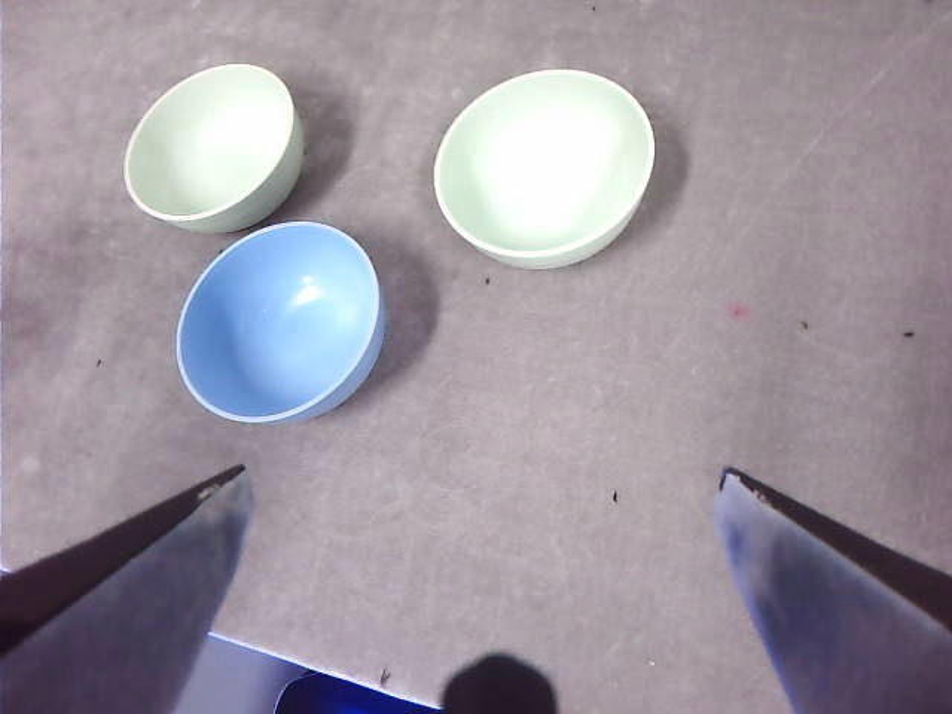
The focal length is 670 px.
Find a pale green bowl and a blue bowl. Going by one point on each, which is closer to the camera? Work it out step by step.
Pale green bowl: pixel (216, 149), depth ≈ 53.6 cm
Blue bowl: pixel (278, 338), depth ≈ 47.0 cm
Comparison: 47.0 < 53.6
Answer: blue bowl
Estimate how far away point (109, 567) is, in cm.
8.9
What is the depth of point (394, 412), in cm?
43.8
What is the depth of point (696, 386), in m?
0.395
